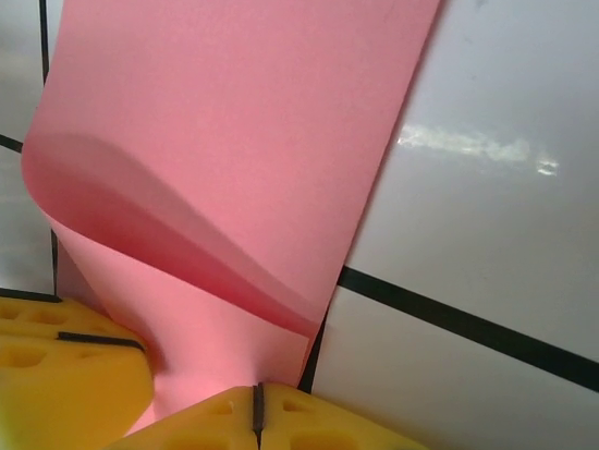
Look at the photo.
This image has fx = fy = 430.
Measured from the fingertips, the pink sheet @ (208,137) is 2 in away.
